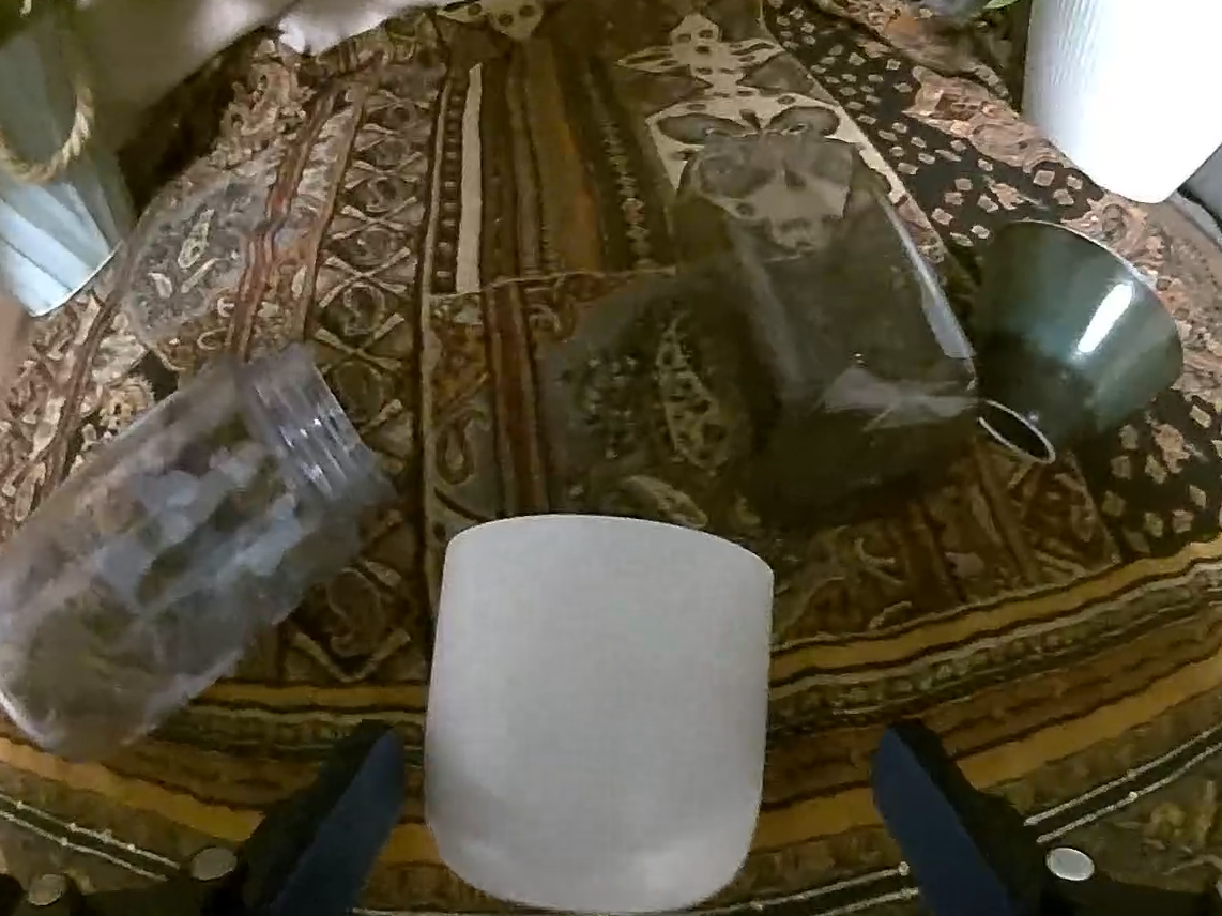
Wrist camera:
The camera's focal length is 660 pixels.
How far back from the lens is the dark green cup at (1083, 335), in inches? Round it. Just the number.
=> 6
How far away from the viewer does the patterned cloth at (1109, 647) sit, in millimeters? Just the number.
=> 160
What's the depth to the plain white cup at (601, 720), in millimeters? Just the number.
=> 102
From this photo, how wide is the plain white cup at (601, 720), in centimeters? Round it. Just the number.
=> 6
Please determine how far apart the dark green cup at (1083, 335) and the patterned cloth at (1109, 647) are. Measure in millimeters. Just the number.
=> 92
